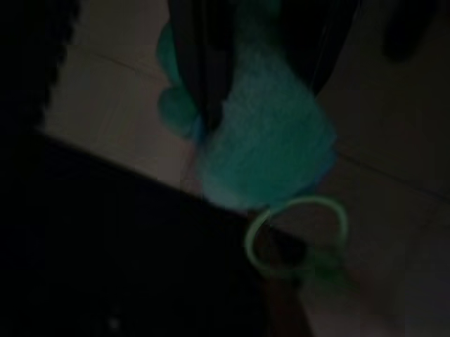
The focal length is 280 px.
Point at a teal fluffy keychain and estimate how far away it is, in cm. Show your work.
Position in the image: (268, 154)
Edges: (198, 175), (328, 120)
Span in the image = √((328 − 198)² + (175 − 120)²) = 141 px
True span ≈ 4.4 cm
Distance = focal length × true span ÷ span in the image = 280 × 4.4 ÷ 141 = 8.7 cm
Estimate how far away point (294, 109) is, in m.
0.074
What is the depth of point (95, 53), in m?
0.658
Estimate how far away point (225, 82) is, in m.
0.073
